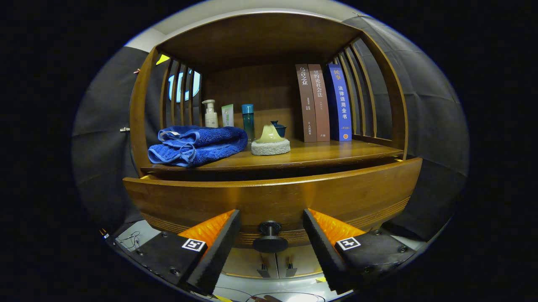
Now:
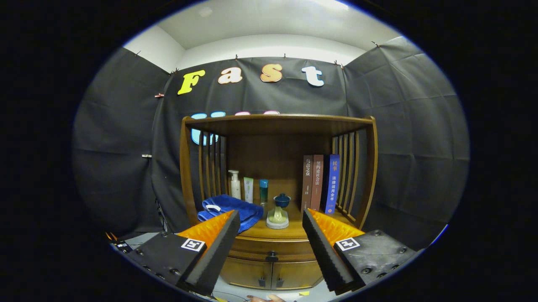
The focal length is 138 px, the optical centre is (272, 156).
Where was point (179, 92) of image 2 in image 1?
[158, 62]
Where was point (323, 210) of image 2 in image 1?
[337, 137]
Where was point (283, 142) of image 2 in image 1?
[270, 69]
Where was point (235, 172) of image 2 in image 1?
[210, 101]
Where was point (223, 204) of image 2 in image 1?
[187, 130]
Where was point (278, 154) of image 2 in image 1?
[264, 81]
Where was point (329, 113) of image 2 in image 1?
hidden
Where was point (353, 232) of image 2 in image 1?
on the gripper
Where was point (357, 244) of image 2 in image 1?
on the gripper
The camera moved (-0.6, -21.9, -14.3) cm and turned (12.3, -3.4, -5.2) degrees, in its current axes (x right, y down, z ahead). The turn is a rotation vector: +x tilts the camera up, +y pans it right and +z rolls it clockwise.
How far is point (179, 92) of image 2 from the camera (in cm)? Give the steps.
Same point in image 1: (158, 62)
Lens distortion: too large to triangulate
Depth ≈ 101.1 cm
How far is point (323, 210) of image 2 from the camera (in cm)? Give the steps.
Same point in image 1: (337, 137)
Lens distortion: too large to triangulate
Depth ≈ 49.0 cm
